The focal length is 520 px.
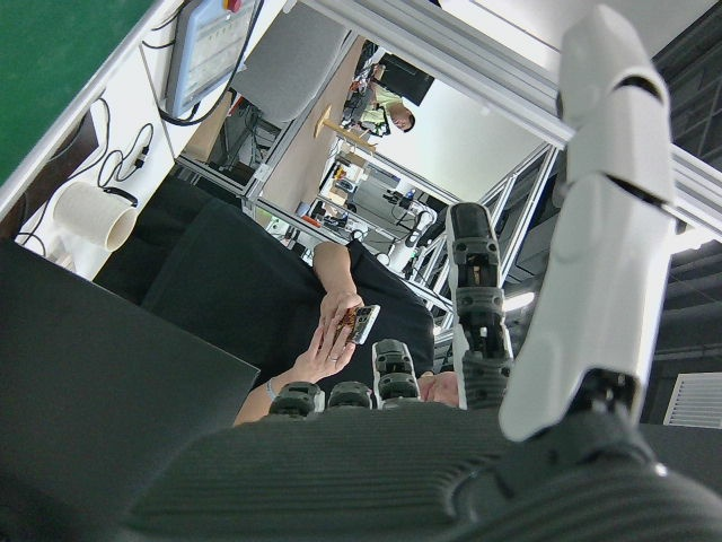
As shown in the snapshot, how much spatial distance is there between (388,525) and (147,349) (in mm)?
528

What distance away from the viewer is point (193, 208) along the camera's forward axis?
1161mm

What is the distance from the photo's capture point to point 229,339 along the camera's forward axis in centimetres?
110.8

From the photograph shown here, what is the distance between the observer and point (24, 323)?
0.54 metres

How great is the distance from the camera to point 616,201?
0.07 m

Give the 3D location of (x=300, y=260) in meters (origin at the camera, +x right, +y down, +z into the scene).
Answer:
(-0.146, -0.034, 1.237)

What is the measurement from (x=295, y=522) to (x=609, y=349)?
49 mm

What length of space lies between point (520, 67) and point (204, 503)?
569 millimetres

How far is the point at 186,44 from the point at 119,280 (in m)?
0.49

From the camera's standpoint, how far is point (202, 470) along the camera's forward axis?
3.31 inches

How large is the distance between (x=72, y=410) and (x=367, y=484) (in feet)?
1.82

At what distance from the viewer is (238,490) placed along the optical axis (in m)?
0.08

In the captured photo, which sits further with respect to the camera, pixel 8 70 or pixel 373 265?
pixel 373 265

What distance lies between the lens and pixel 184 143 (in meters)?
1.17

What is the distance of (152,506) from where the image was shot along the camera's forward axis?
0.253 ft

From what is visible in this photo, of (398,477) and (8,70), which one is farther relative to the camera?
(8,70)

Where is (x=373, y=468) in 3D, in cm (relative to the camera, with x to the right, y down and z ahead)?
(0.2, 3.0, 8.1)

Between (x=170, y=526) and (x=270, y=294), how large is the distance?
1090 mm

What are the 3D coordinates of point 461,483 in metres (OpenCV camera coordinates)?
(0.015, 0.031, 0.077)

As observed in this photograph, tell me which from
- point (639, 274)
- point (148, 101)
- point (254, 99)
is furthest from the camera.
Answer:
point (254, 99)

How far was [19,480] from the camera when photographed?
1.729ft

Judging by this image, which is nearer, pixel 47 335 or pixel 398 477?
pixel 398 477

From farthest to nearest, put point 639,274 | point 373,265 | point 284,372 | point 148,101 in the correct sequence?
1. point 373,265
2. point 284,372
3. point 148,101
4. point 639,274
